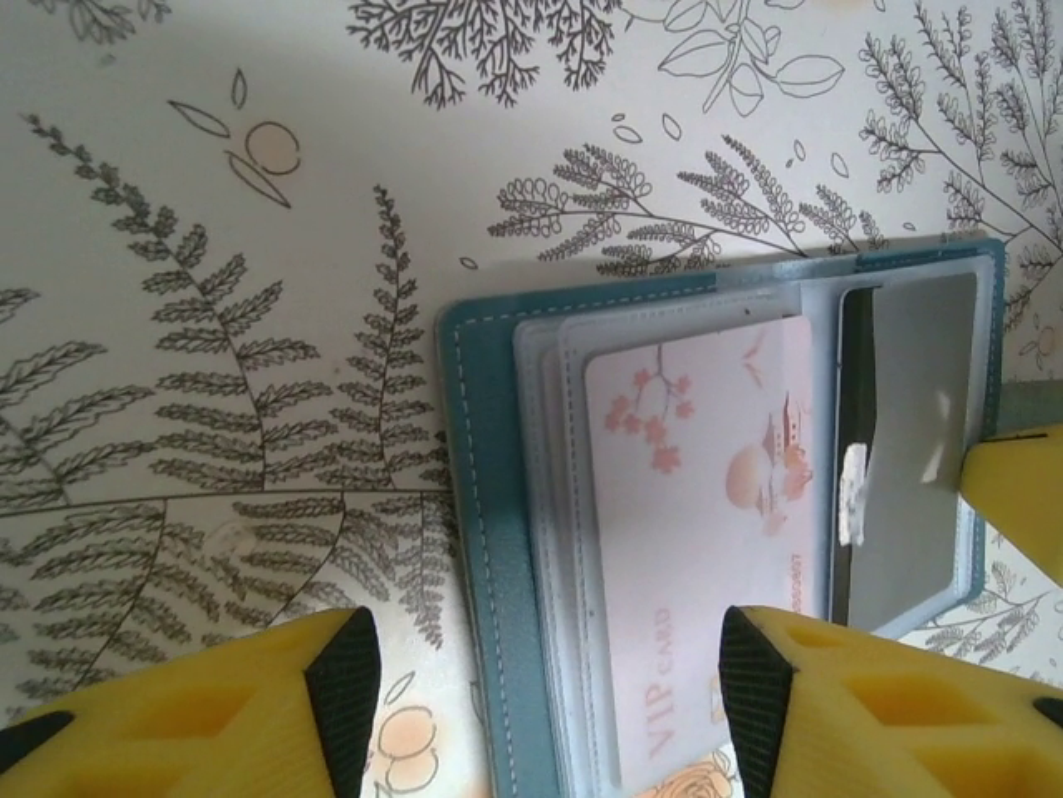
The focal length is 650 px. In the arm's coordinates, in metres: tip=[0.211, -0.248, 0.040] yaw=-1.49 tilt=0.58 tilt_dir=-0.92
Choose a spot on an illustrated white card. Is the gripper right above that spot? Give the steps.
Illustrated white card: pixel (700, 419)
Where the gripper would land: (493, 587)
Error right in the picture ≈ 0.038 m
Error up in the picture ≈ 0.026 m
Picture right, in the arm's axes = (cos(yaw), sin(yaw)) = (cos(-1.49), sin(-1.49)) = (0.081, -0.997)
Picture up, in the arm's axes = (-sin(yaw), cos(yaw)) = (0.997, 0.081)
Move = error right × picture right + error up × picture up = 0.038 × (0.081, -0.997) + 0.026 × (0.997, 0.081) = (0.029, -0.036) m
Goal = tip + move = (0.211, -0.248) + (0.029, -0.036) = (0.240, -0.284) m
Length of the move = √(0.029² + (-0.036)²) = 0.046 m
Lined up (within 0.02 m)? 0.046 ≥ 0.02, so no
